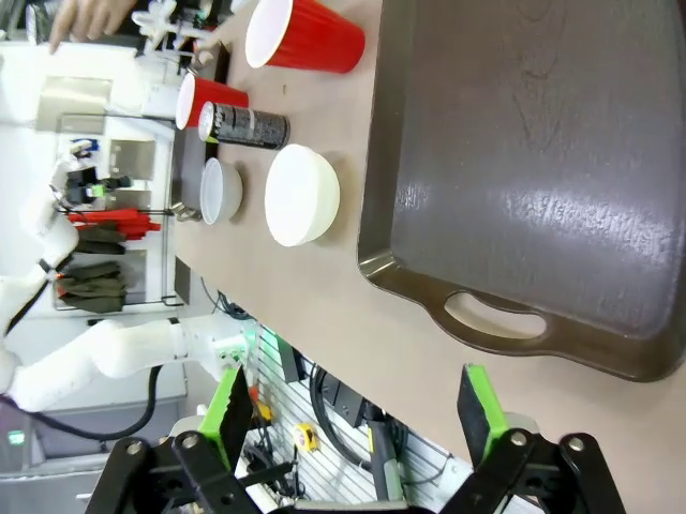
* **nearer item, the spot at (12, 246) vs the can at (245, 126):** The can at (245, 126)
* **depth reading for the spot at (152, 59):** 3.3 m
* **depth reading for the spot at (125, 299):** 3.5 m
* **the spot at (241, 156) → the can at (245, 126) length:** 0.2 m
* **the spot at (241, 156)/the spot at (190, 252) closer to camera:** The spot at (241, 156)
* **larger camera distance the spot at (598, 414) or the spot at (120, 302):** The spot at (120, 302)
